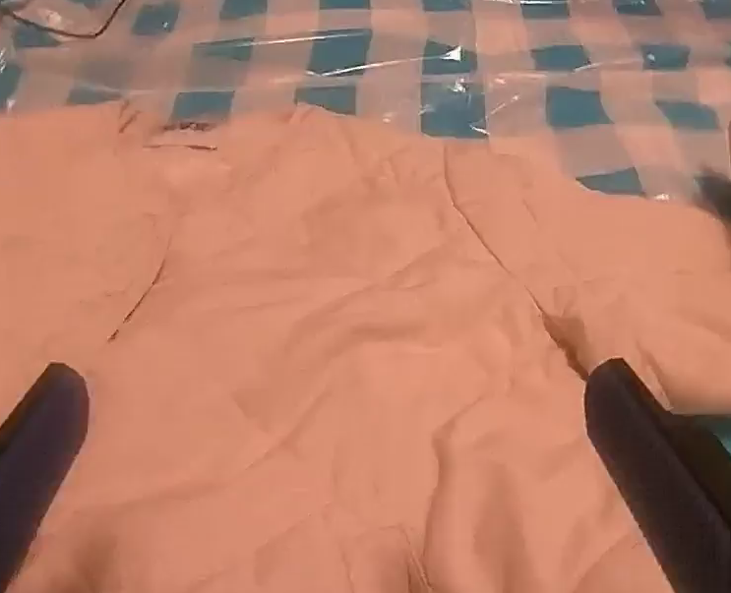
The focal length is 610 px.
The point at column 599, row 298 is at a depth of 0.296 m.
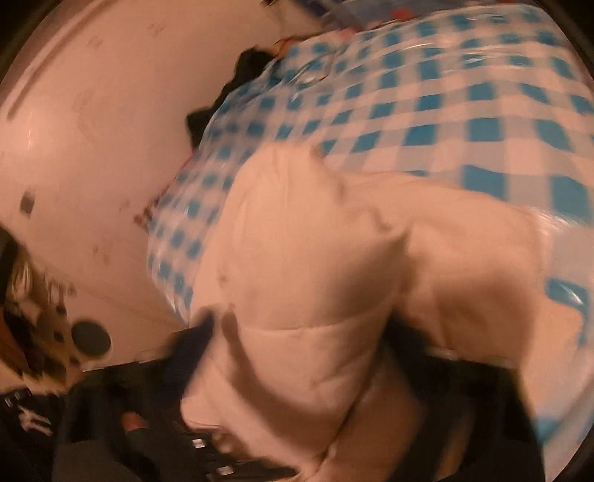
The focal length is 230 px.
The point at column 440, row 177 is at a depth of 0.223 m.
